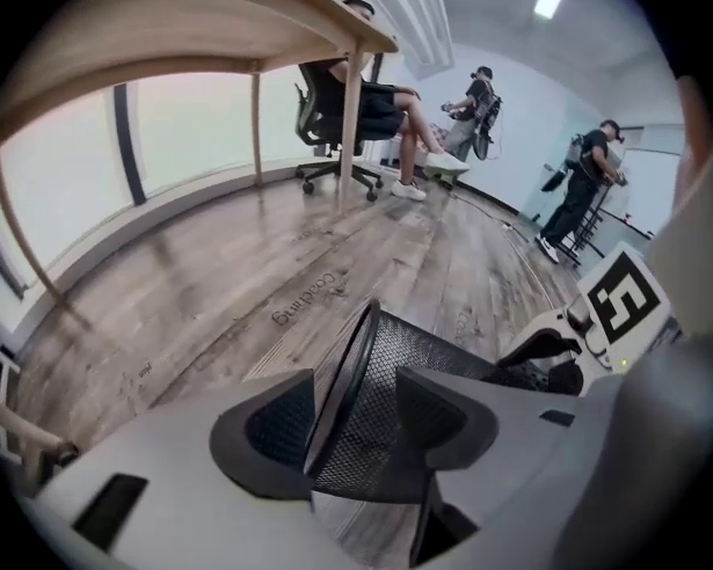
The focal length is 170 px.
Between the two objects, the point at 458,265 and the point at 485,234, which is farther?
the point at 485,234

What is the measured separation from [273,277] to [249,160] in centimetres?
127.1

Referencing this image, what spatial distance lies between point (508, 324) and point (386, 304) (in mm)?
438

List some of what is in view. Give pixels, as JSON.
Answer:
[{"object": "wooden table", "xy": [219, 35]}]

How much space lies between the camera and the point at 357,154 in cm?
100.8

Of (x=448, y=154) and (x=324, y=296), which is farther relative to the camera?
(x=448, y=154)

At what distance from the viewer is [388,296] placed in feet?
1.565

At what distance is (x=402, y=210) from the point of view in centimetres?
98.2

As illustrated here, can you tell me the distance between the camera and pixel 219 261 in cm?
44.8

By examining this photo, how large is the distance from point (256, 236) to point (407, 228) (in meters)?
0.661

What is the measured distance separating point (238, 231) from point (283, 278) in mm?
331

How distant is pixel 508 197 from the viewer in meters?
2.020

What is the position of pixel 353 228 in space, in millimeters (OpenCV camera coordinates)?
(-15, -236, 707)

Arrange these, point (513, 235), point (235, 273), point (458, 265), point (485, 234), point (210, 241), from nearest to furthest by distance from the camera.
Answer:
point (235, 273)
point (210, 241)
point (458, 265)
point (485, 234)
point (513, 235)

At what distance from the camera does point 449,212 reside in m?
1.174

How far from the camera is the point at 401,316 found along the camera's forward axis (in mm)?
435

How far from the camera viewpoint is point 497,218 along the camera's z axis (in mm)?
1502

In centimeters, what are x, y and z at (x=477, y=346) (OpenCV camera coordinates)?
(32.3, 16.7, 39.9)
